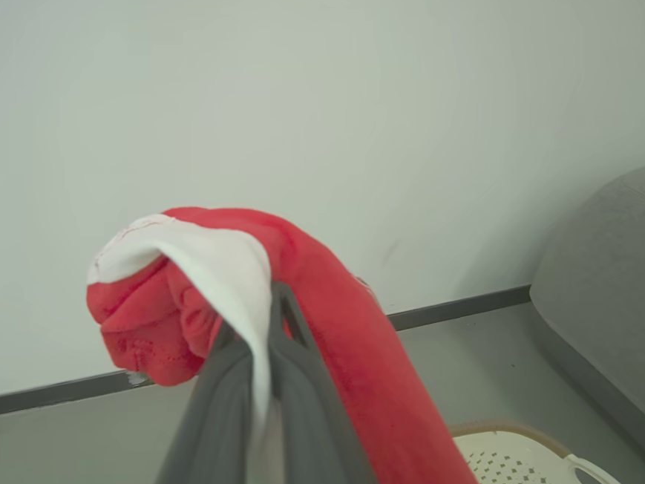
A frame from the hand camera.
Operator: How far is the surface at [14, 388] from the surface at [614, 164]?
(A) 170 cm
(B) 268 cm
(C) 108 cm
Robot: (C)
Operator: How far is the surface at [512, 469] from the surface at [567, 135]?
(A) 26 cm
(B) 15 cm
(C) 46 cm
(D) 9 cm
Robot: (C)
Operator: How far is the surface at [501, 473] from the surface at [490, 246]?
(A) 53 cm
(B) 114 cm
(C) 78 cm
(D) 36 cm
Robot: (D)
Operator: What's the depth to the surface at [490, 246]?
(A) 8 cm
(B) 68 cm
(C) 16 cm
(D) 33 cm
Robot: (B)
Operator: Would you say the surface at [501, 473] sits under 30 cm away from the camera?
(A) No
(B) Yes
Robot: (A)
